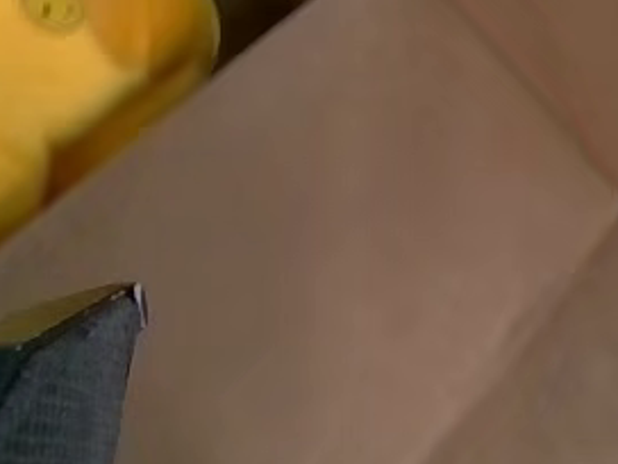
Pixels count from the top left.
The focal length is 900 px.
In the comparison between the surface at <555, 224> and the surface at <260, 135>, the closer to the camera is the surface at <260, 135>.
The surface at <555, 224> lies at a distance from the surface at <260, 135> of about 90 millimetres.
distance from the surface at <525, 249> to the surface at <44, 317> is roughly 168 millimetres
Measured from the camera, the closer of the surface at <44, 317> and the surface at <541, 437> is the surface at <44, 317>.
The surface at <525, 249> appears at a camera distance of 237 millimetres.
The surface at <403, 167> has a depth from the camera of 222 millimetres.
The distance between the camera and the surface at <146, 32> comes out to 211 millimetres.
